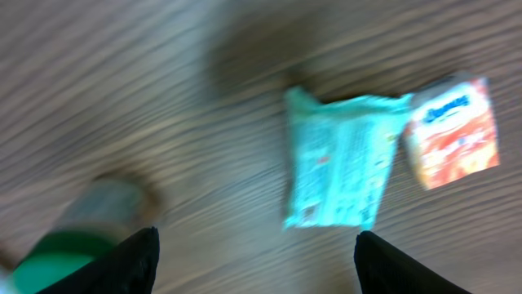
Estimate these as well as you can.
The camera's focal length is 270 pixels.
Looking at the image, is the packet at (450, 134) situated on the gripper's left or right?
Right

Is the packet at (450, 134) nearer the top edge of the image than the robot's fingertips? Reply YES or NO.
YES

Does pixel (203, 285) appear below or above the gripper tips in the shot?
Below

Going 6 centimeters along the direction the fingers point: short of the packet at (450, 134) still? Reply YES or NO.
YES

